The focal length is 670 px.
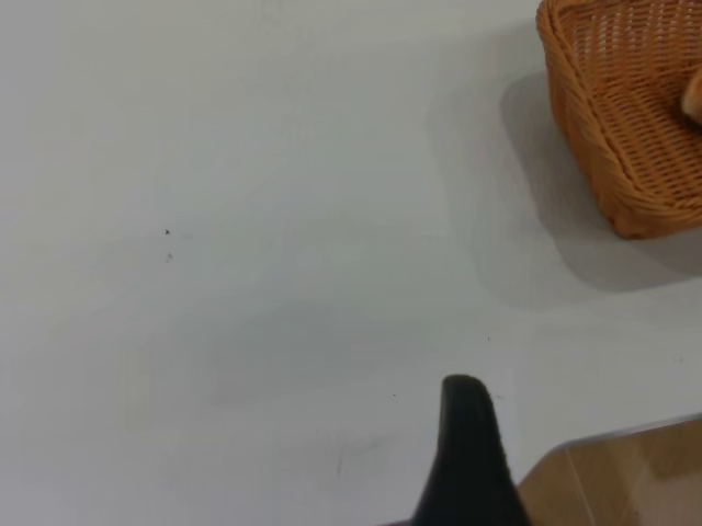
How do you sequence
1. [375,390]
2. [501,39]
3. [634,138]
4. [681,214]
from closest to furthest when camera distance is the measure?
[681,214] < [375,390] < [634,138] < [501,39]

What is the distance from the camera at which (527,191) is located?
1.667ft

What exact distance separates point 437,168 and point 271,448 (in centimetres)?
24.3

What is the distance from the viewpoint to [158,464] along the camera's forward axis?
0.42 meters

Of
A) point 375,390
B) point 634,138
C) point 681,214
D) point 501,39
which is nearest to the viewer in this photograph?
point 681,214

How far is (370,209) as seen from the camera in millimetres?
501

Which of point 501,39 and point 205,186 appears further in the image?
point 501,39

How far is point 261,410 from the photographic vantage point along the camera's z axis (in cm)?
43.2

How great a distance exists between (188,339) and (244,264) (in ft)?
0.22

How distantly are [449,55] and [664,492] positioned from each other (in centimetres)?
98.8

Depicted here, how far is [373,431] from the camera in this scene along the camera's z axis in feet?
1.40

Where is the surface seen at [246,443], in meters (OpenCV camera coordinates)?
(-0.070, 0.108, 0.422)

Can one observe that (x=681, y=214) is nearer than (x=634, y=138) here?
Yes

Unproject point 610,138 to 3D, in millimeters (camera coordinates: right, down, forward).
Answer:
(157, -83, 423)

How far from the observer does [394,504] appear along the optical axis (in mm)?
405

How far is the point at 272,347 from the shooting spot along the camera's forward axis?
0.45 m

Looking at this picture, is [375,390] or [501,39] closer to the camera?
[375,390]

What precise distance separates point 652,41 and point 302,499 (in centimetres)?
42.2

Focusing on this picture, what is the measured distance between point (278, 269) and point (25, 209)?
196 millimetres

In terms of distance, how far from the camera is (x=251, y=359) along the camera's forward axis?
447mm

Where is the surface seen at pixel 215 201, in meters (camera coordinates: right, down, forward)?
(-0.107, -0.053, 0.505)

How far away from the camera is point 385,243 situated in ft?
1.60

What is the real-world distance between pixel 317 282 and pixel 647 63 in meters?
0.31
